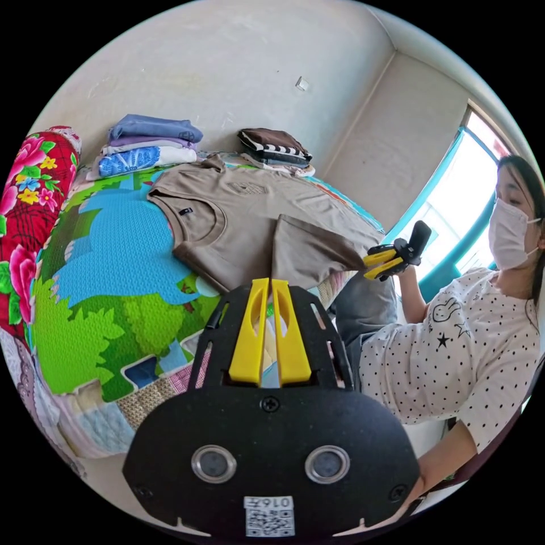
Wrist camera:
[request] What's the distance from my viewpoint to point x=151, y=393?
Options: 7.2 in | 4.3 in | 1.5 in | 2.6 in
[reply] 4.3 in
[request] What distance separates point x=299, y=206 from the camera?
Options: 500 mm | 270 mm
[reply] 500 mm
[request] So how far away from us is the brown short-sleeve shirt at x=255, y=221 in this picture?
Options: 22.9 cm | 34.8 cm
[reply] 34.8 cm
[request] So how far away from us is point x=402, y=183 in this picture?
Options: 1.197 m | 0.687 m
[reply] 1.197 m
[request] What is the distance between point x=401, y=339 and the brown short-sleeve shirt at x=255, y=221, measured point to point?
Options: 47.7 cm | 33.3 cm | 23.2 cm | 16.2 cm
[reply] 47.7 cm
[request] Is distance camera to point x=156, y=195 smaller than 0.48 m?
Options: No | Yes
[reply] Yes
